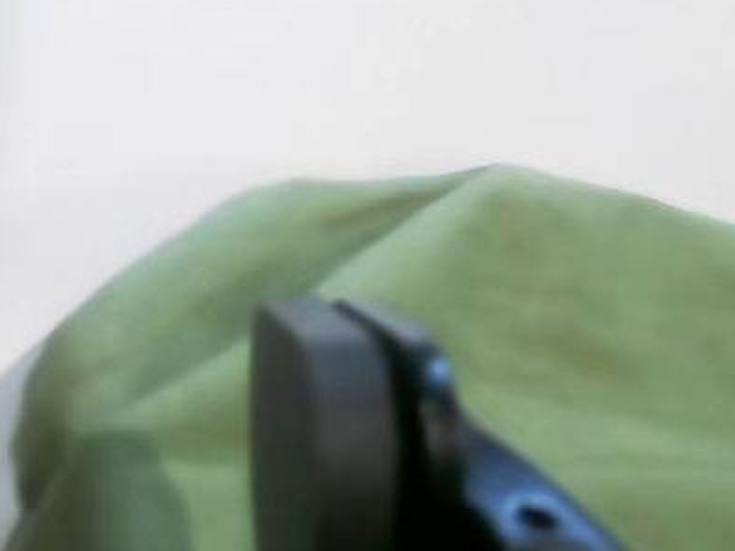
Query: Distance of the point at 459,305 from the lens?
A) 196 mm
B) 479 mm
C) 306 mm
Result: A
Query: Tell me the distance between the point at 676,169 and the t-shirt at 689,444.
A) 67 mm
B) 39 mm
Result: A
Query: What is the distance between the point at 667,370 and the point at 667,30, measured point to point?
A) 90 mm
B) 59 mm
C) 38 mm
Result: A
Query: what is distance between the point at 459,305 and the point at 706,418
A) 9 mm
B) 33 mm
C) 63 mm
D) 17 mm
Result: C
